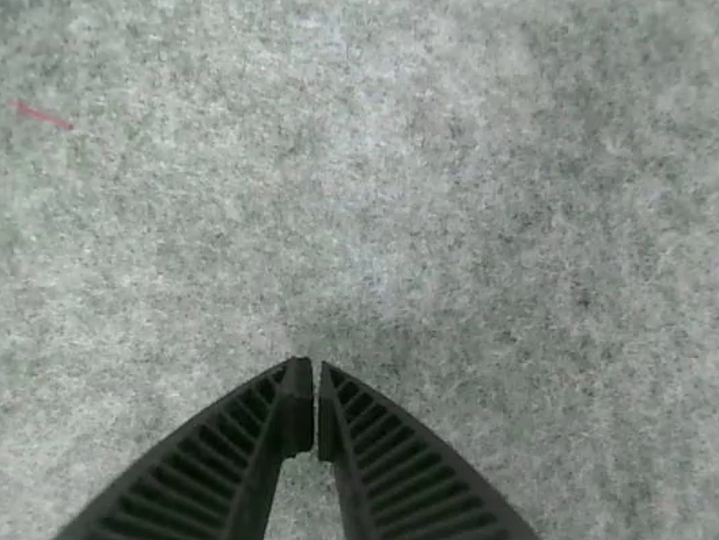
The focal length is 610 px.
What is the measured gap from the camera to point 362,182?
0.17 metres

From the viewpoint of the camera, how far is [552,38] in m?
0.17

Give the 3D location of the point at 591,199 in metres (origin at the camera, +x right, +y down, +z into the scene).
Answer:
(0.064, -0.019, 0.170)

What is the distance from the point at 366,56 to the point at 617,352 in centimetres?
10.6

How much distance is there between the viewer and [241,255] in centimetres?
16.2

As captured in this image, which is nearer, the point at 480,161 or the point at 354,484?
the point at 354,484

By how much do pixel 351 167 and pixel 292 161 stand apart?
16 mm

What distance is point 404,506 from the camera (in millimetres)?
90

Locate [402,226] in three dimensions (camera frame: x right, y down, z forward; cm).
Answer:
(1.2, -1.2, 16.7)

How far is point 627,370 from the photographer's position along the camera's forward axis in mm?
168

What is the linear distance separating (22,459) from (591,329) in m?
0.15

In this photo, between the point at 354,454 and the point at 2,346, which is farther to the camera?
the point at 2,346

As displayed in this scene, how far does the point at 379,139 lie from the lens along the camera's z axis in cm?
16.8

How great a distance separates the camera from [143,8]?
0.16 m

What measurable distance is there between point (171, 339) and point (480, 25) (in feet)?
0.39

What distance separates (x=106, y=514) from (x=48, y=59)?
0.416ft

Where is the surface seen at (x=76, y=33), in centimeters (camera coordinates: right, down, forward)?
(-7.4, -6.2, 16.2)

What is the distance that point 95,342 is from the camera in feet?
0.51

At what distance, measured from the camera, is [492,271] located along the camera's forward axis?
0.17 m
